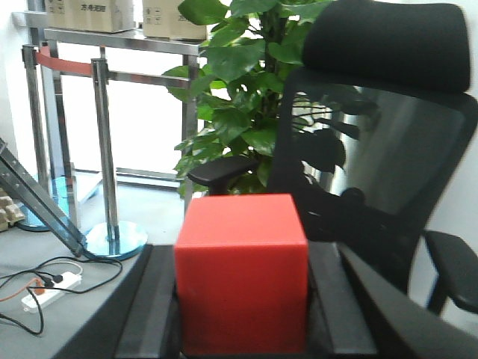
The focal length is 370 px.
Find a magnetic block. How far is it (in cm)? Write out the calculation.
Position in the image: (242, 273)
Edges: (175, 275), (307, 273)
Apparent size = √((307 - 175)² + (275 - 273)²) = 132 px
Physical size ≈ 3.6 cm
Distance = focal length · physical size / apparent size = 370 · 3.6 / 132 = 10.1 cm
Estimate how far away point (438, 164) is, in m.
0.891
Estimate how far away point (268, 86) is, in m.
1.248
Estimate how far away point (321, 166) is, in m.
1.046
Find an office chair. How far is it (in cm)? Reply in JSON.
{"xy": [389, 135], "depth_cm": 94.6}
